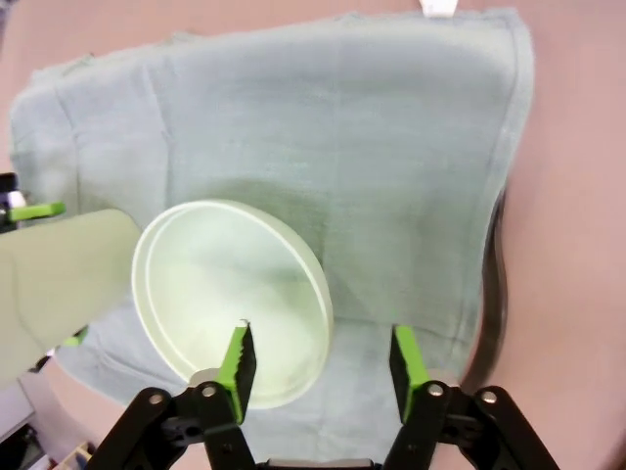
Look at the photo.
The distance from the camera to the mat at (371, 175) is 7.1 inches.
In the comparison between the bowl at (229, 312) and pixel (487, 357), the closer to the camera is pixel (487, 357).
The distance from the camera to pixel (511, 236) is 6.7 inches.
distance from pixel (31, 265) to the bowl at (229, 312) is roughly 4.7 inches
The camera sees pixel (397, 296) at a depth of 7.6 inches.
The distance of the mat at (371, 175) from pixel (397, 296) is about 2.7 inches.
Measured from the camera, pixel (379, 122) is 6.7 inches away.
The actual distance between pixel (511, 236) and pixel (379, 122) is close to 3.6 inches.
